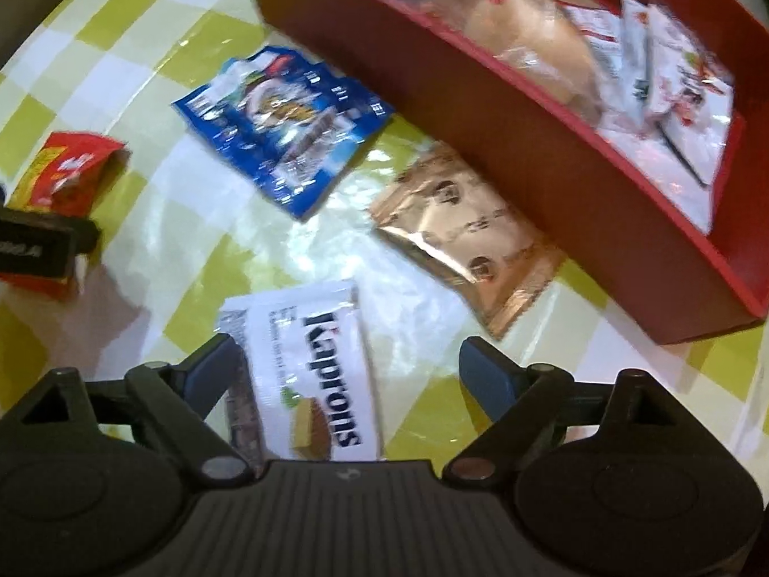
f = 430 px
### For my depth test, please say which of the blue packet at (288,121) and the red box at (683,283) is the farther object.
The blue packet, I'd say.

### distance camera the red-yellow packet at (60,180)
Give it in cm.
That's 18.0 cm.

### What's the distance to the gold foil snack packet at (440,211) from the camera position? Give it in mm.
The depth is 170 mm.

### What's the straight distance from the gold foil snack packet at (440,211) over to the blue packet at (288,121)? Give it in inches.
roughly 3.1 in

